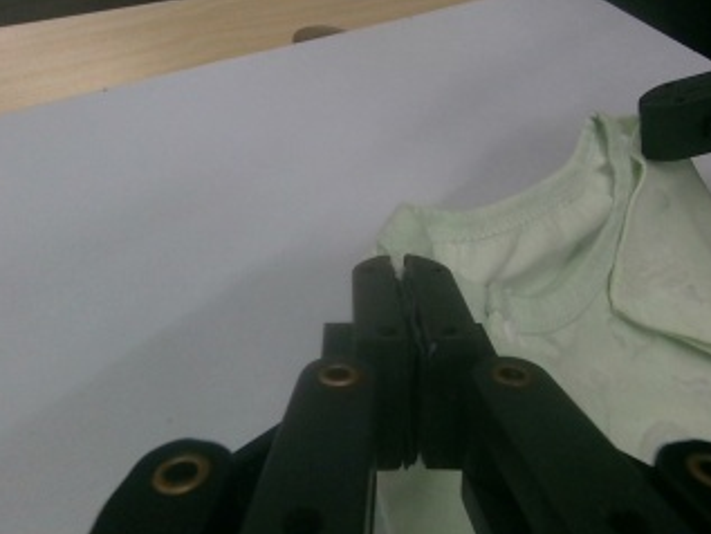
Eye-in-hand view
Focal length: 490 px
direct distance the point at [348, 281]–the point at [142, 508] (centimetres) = 12.6
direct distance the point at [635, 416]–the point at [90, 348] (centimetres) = 17.4
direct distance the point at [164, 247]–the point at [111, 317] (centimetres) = 3.1
